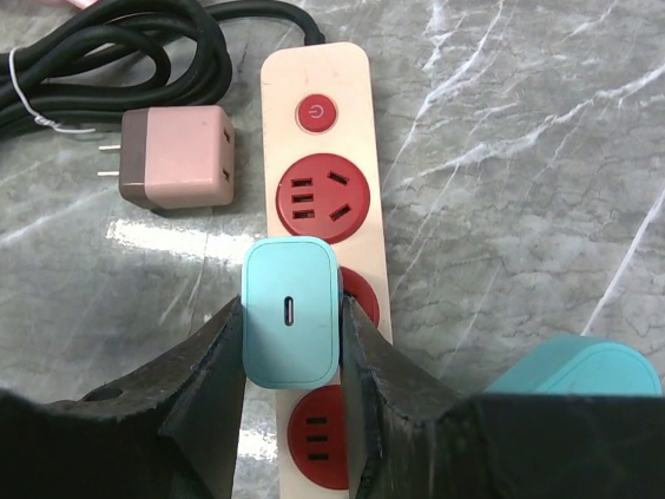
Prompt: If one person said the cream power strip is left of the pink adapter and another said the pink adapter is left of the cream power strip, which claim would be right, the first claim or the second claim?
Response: The second claim

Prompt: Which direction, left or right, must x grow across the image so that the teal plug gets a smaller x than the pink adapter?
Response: Left

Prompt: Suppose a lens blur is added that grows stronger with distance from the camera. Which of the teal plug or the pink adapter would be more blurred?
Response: The pink adapter

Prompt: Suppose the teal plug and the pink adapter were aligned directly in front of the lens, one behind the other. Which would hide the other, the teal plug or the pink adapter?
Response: The teal plug

